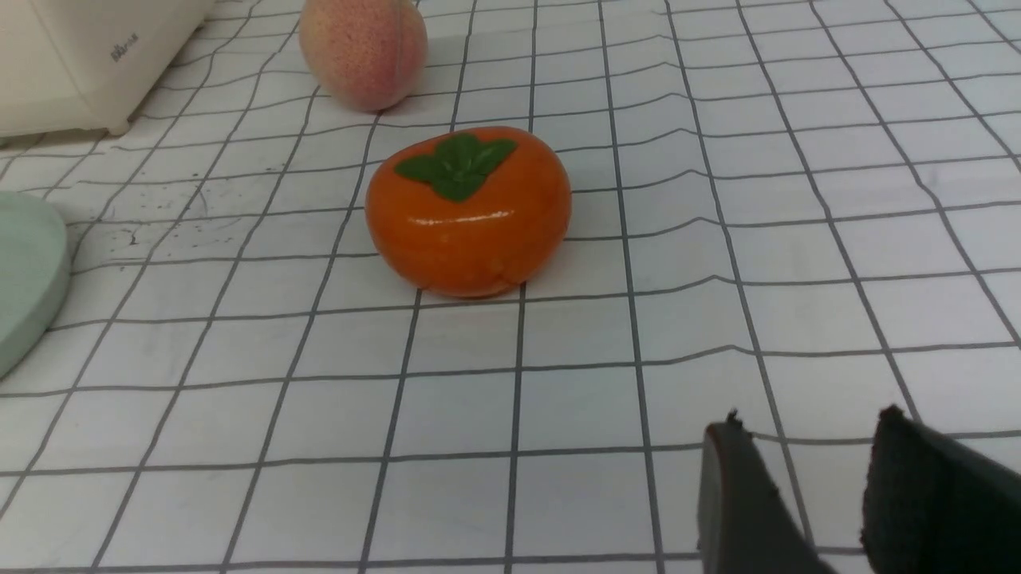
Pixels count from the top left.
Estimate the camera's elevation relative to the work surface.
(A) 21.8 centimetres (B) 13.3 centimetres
A
